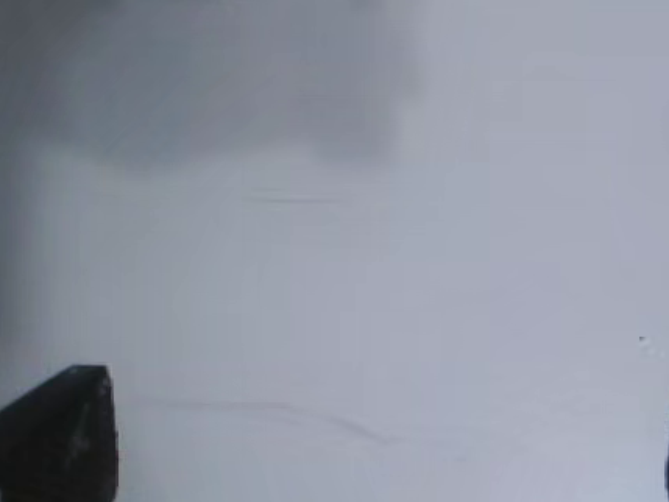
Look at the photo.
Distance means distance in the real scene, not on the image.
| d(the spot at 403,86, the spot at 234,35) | 6 cm. |
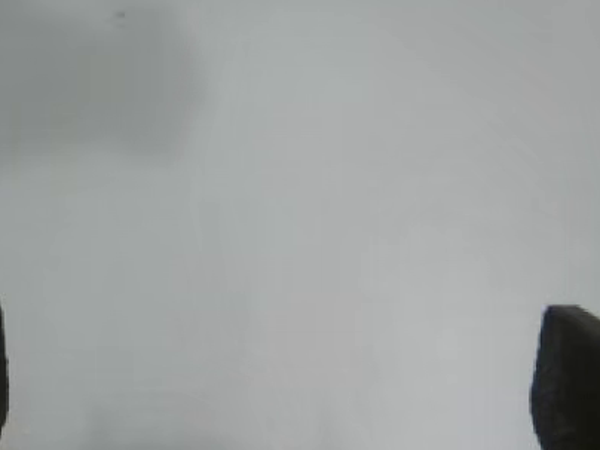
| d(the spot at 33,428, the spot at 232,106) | 17 cm. |
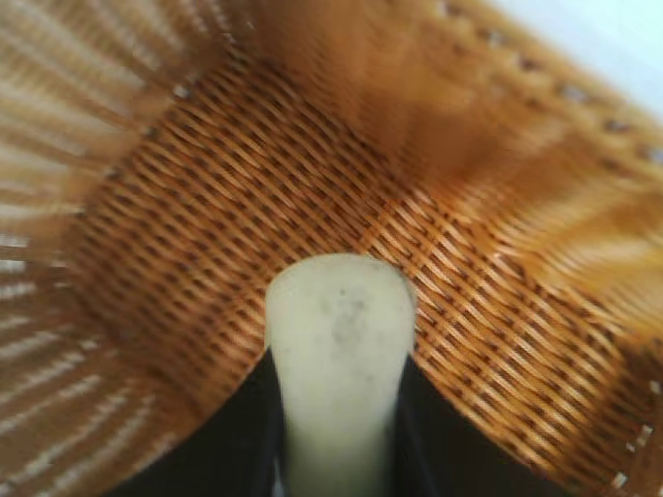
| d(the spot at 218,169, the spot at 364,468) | 15 cm. |
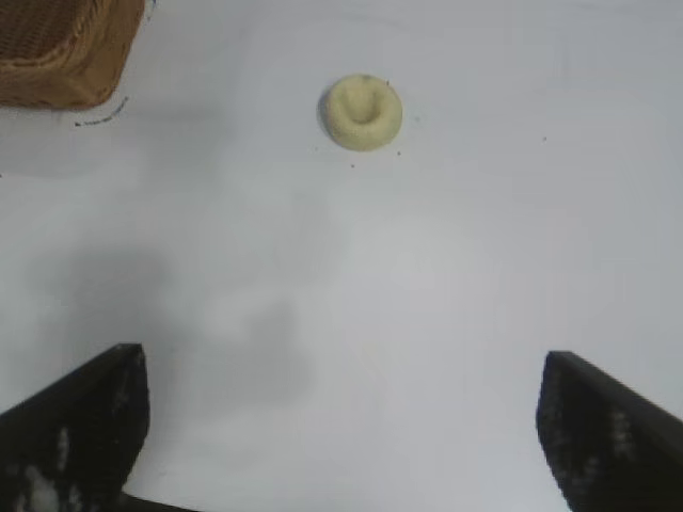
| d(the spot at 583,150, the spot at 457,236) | 12 cm. |
